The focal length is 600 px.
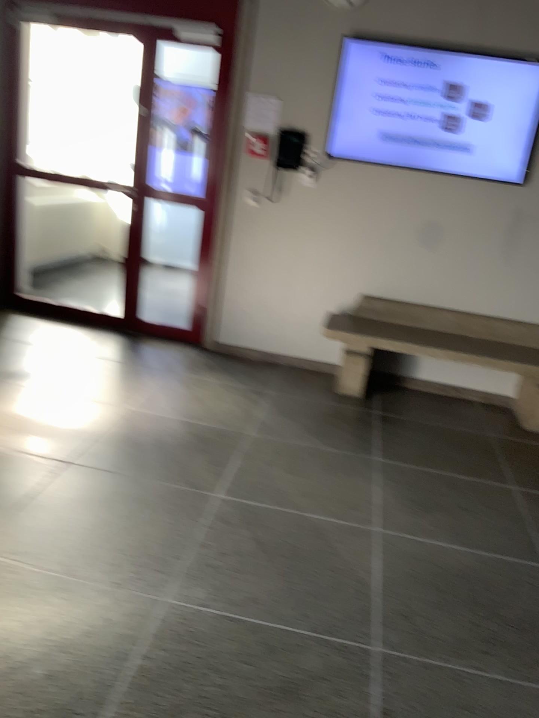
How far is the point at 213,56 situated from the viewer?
402cm

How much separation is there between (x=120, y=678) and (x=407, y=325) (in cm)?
296

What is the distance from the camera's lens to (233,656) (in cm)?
179

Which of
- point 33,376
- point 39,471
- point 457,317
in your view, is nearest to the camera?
point 39,471

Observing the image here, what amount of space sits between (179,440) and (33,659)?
1435mm

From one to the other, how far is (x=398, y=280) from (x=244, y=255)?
1.11 metres

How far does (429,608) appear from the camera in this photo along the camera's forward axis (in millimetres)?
2100

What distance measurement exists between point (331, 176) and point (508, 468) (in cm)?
218

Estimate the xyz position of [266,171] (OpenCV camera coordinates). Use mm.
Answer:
(-28, -1278, 4148)

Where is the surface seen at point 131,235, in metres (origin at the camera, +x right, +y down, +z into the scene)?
(-1.06, -0.93, 4.61)

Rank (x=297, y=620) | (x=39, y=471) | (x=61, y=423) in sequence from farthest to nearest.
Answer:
(x=61, y=423), (x=39, y=471), (x=297, y=620)

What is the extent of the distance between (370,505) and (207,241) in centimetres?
244

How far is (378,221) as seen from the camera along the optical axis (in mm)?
4117

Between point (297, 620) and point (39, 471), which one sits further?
point (39, 471)

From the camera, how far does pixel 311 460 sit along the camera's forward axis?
10.0ft

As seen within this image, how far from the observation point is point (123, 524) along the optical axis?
7.59 feet

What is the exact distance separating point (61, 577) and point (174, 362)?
2.27 m

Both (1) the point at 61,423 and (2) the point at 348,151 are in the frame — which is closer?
(1) the point at 61,423

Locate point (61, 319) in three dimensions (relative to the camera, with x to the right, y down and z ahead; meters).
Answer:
(-1.60, -0.29, 4.63)

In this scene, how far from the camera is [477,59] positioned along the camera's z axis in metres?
3.71

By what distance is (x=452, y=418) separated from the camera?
12.8ft

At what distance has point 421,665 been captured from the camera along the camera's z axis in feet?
6.07

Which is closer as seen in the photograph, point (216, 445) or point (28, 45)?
point (216, 445)
